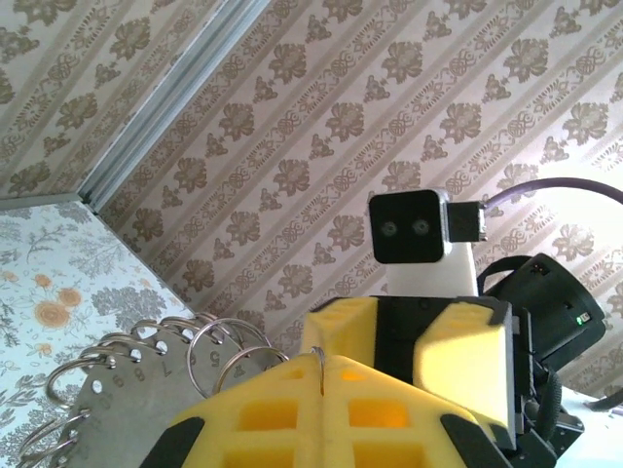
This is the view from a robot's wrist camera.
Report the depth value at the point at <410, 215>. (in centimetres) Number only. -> 21.0
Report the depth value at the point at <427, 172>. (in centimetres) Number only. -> 65.6
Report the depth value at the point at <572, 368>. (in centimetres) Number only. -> 68.5
